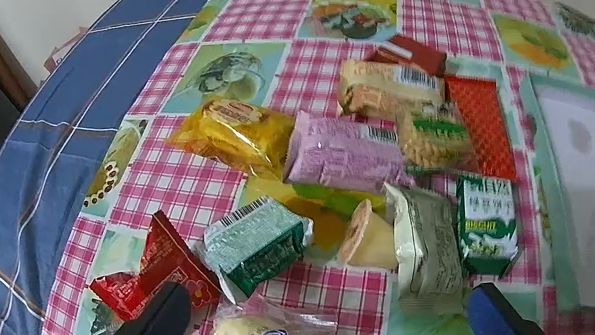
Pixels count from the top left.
From the camera's view, to catch the yellow packet @ 245,136 before it topples sideways into the green packet @ 487,233, put the support on its left or right side?
A: left
B: right
B
If you reflected this image in a mirror held along its bottom edge, would the reflection show the yellow packet @ 245,136 to the left or right of the pink packet @ 340,153?
A: right
B: left
B
For the slowest grab of the red packet @ 169,259, should the gripper parked at the right or left edge of the picture be used?
A: left
B: right
B
When the barcode packet @ 372,89 is spotted after the green packet @ 487,233 during a straight side-to-side glance across the photo, toward which side, left or right, is the glance moving?
A: left
B: right
A
If you push the red packet @ 169,259 toward the centre of the photo, on which side of it are you, right or left?
A: left
B: right
A
